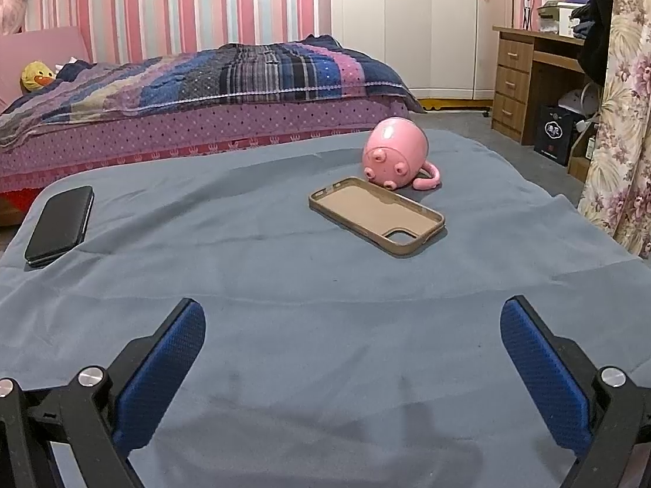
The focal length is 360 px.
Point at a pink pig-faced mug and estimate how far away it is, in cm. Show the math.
Pixel: (398, 162)
Edges: (386, 118), (402, 187)
Size in pixels = sqrt((402 - 386)^2 + (187 - 118)^2) = 71 px
True size: about 9.1 cm
Depth = focal length * true size / size in pixels = 360 * 9.1 / 71 = 46.1 cm
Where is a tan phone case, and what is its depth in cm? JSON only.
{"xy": [377, 223], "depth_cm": 37.7}
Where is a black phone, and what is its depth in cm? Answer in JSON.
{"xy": [61, 226], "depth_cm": 33.5}
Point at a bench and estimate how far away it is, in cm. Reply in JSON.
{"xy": [292, 355], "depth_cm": 23.0}
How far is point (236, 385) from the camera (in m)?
0.206
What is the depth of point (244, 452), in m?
0.163
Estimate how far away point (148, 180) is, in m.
0.456
